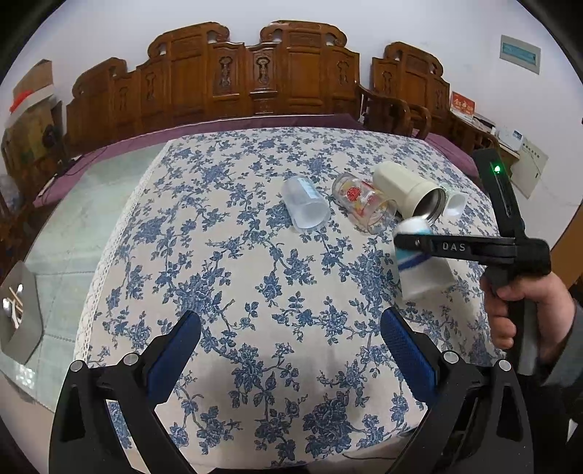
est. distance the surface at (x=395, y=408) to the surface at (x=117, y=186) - 711 millimeters
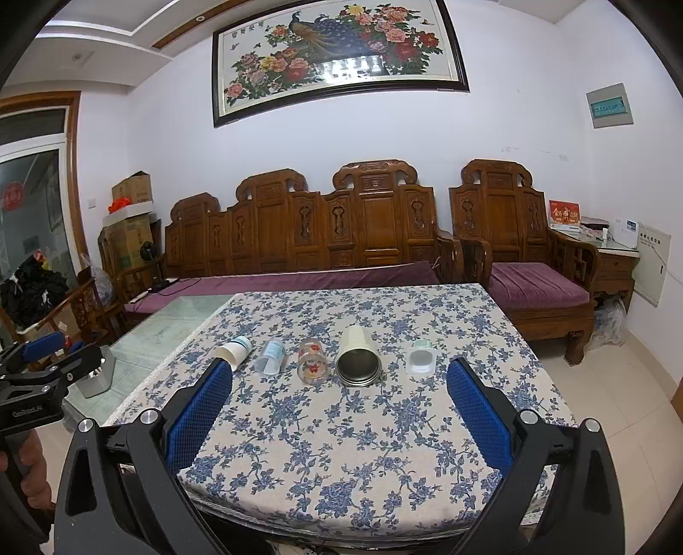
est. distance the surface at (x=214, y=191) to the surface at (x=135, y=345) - 1417 millimeters
